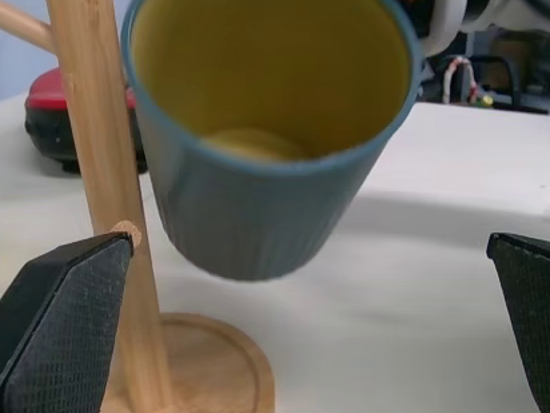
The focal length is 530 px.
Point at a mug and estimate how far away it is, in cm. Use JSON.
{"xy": [283, 132], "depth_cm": 22.1}
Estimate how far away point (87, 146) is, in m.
0.185
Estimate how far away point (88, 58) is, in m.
0.169
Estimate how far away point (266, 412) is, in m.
0.264
